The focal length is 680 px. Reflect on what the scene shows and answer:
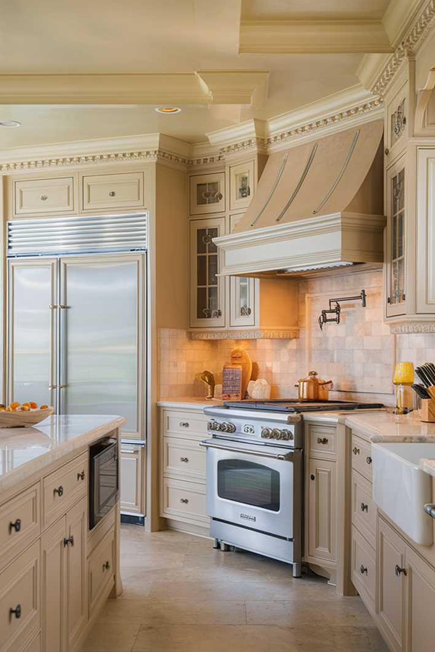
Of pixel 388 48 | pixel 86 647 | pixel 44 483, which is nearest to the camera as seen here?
pixel 44 483

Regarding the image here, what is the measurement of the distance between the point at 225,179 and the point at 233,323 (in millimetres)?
1146

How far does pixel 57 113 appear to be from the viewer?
468 cm

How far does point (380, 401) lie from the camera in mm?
4413

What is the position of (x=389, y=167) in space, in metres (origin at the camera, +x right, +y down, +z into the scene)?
(0.98, -0.89, 3.88)

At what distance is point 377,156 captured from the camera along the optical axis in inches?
161

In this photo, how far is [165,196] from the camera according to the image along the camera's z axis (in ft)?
17.7

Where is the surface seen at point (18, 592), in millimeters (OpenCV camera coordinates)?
(-600, 806, 2036)

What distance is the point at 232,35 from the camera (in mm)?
3535

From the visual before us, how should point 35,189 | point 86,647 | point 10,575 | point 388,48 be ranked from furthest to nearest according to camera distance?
point 35,189
point 388,48
point 86,647
point 10,575

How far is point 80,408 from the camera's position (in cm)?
542

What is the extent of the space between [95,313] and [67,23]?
2376mm

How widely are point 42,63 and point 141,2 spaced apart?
1.02m

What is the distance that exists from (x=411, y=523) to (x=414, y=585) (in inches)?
13.1

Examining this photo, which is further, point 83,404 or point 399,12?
point 83,404

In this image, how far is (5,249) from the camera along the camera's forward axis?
5756 millimetres

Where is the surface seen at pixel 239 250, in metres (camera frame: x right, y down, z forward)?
(0.15, -0.52, 4.77)

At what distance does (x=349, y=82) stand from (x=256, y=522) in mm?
2774

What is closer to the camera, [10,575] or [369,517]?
[10,575]

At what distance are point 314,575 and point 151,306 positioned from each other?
2.33 metres

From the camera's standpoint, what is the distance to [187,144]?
5482mm

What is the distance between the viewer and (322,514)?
12.8 ft
